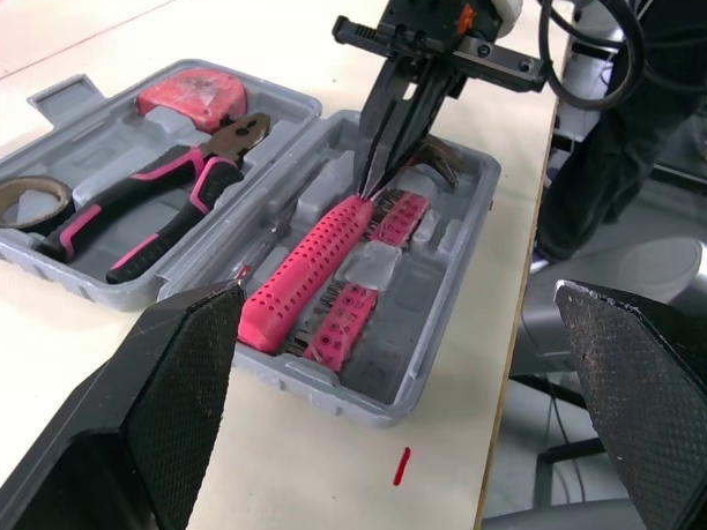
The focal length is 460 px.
At what distance from the camera does the pliers at column 206, row 217 appear? Reply in plain English.
From the lens, the pliers at column 206, row 217 is about 231 mm away.

Give the depth of the spot at pixel column 384, row 162 relative to the camera. Reply in plain English.
The spot at pixel column 384, row 162 is at a depth of 229 mm.

How long would a straight line from the pliers at column 206, row 217 to the spot at pixel column 64, row 241 be? Reply in plain English.
The distance separating the pliers at column 206, row 217 and the spot at pixel column 64, row 241 is roughly 64 mm.

In terms of depth, which comes first from the camera: the spot at pixel column 92, row 124 or the spot at pixel column 458, row 349? Reply in plain English.
In the depth comparison of the spot at pixel column 92, row 124 and the spot at pixel column 458, row 349, the closer one is the spot at pixel column 458, row 349.

Report the depth value at the spot at pixel column 268, row 244. Reply in plain English.
The depth of the spot at pixel column 268, row 244 is 237 mm.

